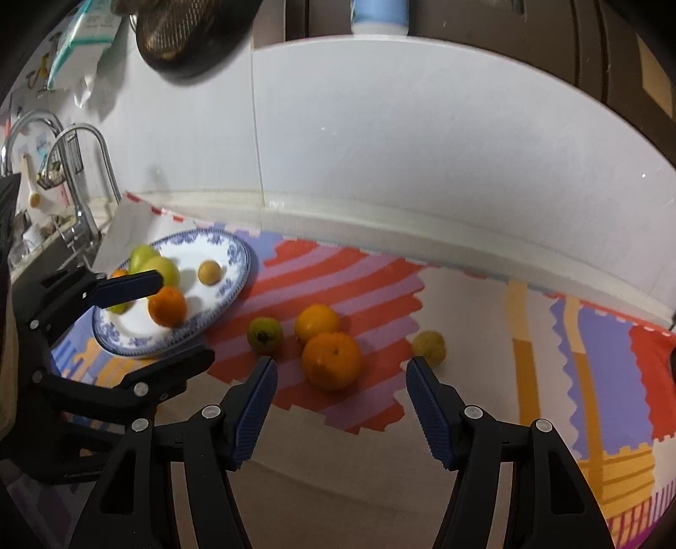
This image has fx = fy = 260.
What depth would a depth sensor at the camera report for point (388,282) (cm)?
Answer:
Point (388,282) sits about 27.2cm away.
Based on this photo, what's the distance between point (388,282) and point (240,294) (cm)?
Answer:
It's about 15.6cm.
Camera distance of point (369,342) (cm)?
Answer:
21.7cm, roughly.
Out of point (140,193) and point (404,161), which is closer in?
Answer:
The closer one is point (404,161).
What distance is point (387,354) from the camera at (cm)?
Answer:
About 20.8cm from the camera.
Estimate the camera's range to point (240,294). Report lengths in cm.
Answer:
The depth is 25.7cm.
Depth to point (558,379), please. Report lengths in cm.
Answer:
Depth: 17.5cm.
